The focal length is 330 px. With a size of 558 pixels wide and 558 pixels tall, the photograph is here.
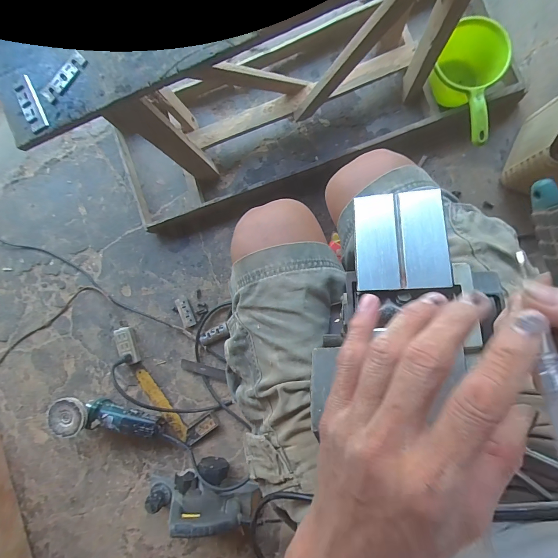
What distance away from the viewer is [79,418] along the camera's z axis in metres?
0.826

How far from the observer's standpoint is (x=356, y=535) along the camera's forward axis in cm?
17.9

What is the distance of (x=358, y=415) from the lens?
0.607 feet

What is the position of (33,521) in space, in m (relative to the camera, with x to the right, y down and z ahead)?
(-0.706, 0.700, 0.951)

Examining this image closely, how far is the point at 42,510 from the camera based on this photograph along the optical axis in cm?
94.0

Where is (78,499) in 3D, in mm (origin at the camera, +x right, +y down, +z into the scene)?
(-561, 618, 924)

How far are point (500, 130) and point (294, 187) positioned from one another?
1.622 ft

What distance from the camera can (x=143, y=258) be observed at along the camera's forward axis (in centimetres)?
90.3

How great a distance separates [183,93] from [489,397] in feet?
2.844

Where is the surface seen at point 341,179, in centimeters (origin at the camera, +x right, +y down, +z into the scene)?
(7.7, -12.3, 40.6)

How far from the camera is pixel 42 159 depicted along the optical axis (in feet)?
3.175

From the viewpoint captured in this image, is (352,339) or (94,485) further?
(94,485)

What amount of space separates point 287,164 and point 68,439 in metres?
0.964

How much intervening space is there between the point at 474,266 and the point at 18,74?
0.664 metres

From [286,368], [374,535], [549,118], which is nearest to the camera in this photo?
[374,535]

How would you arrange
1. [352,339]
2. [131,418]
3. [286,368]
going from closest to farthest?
[352,339]
[286,368]
[131,418]

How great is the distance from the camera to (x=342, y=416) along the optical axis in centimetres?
19.5

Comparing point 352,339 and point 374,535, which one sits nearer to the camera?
point 374,535

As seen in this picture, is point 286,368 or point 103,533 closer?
point 286,368

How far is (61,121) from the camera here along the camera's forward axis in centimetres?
47.9

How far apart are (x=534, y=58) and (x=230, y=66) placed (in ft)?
2.288

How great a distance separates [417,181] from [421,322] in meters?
0.225

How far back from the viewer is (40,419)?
3.220ft
